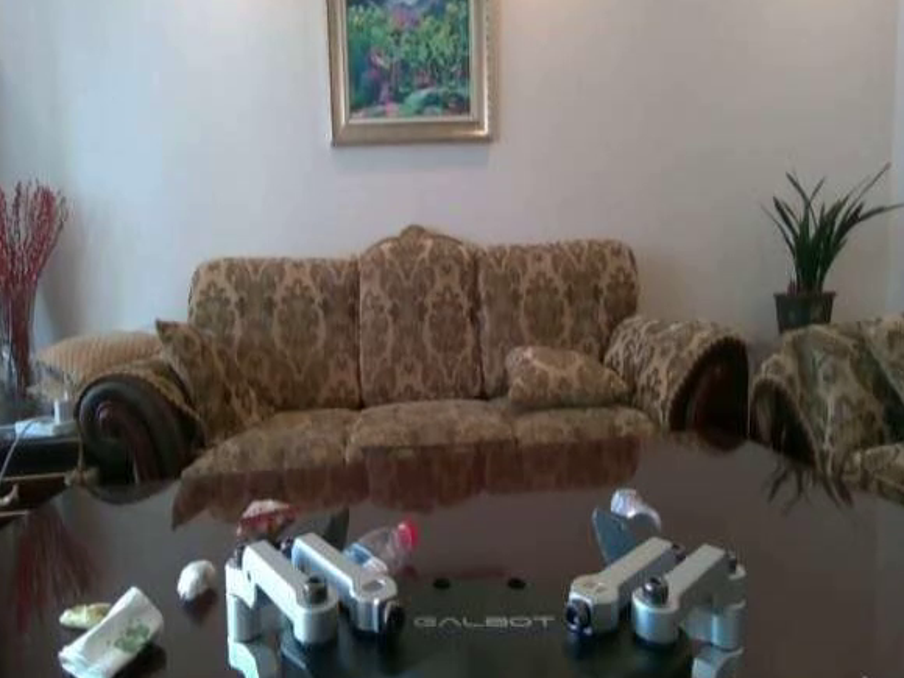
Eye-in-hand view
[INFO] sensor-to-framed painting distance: 245 centimetres
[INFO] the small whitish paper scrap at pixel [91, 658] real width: 6 centimetres
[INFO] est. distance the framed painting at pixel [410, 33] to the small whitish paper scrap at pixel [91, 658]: 237 centimetres
